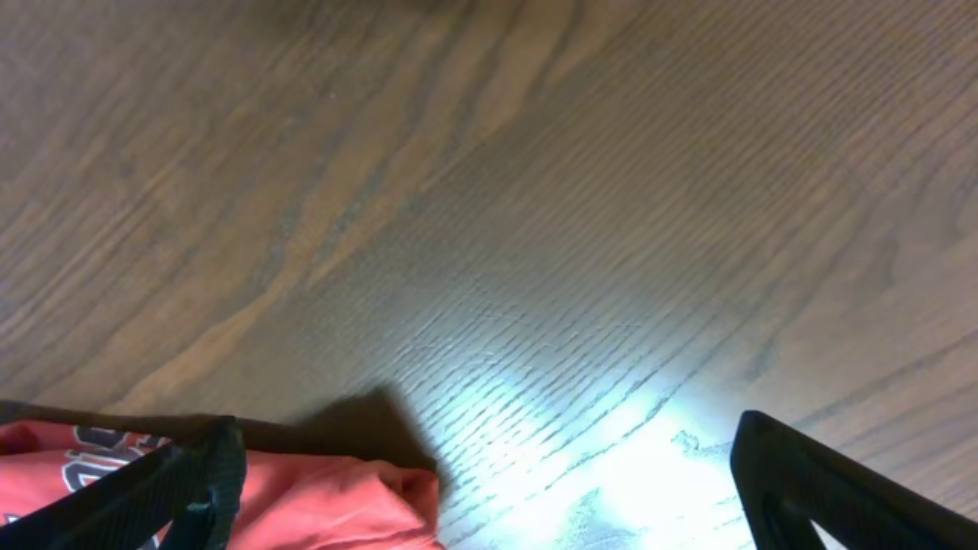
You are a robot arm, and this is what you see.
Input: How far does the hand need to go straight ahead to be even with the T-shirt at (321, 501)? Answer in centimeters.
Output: About 11.5 cm.
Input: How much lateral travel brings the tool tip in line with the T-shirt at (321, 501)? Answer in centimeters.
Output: Probably 8.7 cm to the left.
